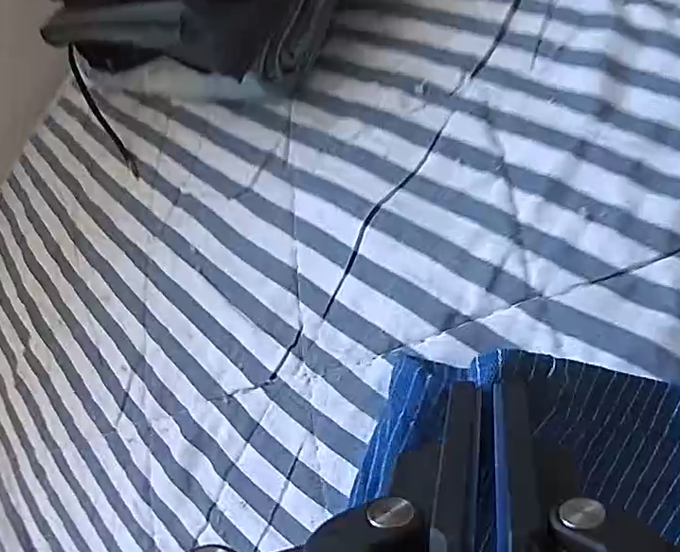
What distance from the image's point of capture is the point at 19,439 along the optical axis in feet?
1.109

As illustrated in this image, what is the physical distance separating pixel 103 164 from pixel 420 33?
0.239m

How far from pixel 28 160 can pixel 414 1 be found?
370 millimetres

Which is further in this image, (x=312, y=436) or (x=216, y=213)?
(x=216, y=213)

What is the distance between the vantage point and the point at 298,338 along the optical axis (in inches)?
9.69

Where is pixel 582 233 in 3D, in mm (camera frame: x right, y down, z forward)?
(85, -15, 197)

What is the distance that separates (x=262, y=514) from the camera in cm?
22.5

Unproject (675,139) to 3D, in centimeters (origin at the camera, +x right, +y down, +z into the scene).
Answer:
(12.2, -5.1, 18.9)

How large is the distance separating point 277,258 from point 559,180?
0.127 meters

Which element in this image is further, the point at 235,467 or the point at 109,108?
the point at 109,108

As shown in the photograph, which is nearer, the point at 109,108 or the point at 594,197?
the point at 594,197

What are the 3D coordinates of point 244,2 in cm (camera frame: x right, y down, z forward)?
(-5.1, -12.7, 25.8)

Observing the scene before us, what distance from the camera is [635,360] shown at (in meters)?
0.172

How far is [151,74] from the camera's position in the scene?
14.63 inches

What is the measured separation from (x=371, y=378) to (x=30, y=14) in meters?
0.457

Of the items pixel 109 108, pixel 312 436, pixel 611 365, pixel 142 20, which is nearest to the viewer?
pixel 611 365

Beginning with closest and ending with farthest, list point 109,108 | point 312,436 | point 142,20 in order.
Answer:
point 312,436, point 142,20, point 109,108

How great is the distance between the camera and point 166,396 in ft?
0.903

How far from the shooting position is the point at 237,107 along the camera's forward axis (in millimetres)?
328

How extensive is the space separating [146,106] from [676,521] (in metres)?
0.389

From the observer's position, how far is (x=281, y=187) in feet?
0.926

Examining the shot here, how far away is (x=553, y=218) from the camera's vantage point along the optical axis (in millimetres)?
205

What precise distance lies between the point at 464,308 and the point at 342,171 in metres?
0.091
